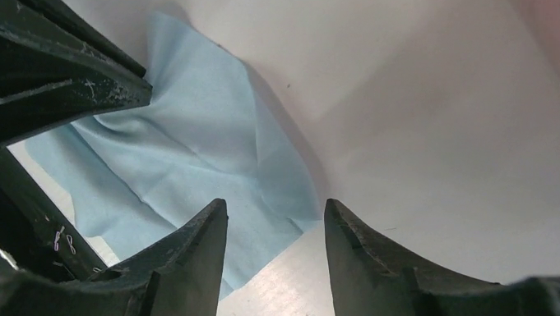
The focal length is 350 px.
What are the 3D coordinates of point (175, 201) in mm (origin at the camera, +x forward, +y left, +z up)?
(178, 53, -22)

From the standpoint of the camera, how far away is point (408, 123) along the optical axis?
162 millimetres

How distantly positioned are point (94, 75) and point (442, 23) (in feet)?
0.48

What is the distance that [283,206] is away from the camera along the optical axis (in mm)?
171

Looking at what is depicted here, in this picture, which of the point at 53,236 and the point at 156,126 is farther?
the point at 53,236

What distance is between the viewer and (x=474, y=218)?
164 mm

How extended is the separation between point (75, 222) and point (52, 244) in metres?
0.03

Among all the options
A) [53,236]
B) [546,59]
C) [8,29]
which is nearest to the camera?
[8,29]

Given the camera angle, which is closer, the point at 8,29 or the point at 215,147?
the point at 8,29

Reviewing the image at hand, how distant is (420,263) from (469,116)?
102mm

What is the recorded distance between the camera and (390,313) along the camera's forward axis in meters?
0.06

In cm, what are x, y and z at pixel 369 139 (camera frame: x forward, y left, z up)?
(16.5, -4.2, 0.8)

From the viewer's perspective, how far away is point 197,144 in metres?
0.17

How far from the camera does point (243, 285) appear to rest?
0.18 m

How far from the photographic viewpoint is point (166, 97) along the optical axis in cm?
17.1

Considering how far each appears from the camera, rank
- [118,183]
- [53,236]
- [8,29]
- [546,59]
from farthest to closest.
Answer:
[53,236] > [118,183] > [546,59] > [8,29]

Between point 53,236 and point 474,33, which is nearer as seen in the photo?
point 474,33

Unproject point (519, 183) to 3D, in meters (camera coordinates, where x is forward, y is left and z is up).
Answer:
(0.160, -0.110, -0.012)

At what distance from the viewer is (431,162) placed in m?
0.16

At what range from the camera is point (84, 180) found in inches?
7.17

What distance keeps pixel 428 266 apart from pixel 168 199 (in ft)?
0.44

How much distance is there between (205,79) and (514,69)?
139mm

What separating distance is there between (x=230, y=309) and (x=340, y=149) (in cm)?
10.1
